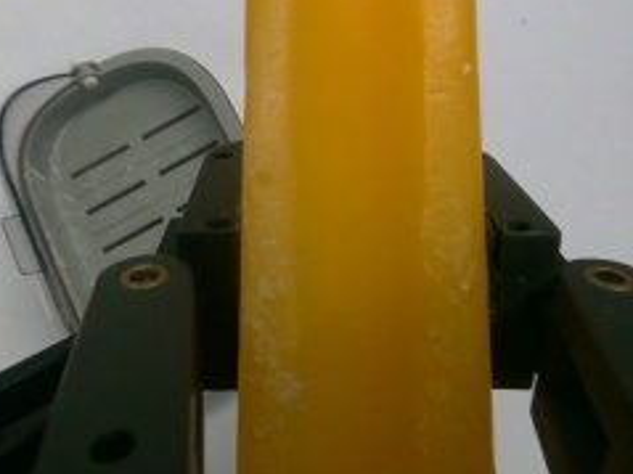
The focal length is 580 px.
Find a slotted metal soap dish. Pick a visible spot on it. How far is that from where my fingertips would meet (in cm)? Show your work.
Where the fingertips would meet: pixel (332, 176), depth ≈ 10.8 cm
Slotted metal soap dish: pixel (109, 128), depth ≈ 22.6 cm
Ahead = object depth − fingertip depth = 22.6 − 10.8 = 11.8 cm
Right of the fingertips ≈ -8.2 cm
Down from the fingertips ≈ -2.4 cm
Straight-line distance = √(ahead² + right² + down²) = √(11.8² + (-8.2)² + (-2.4)²) = 14.6 cm
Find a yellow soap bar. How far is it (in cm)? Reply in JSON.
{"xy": [364, 446], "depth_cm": 6.4}
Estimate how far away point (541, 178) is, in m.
0.279
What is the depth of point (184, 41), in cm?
27.9
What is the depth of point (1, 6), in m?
0.272
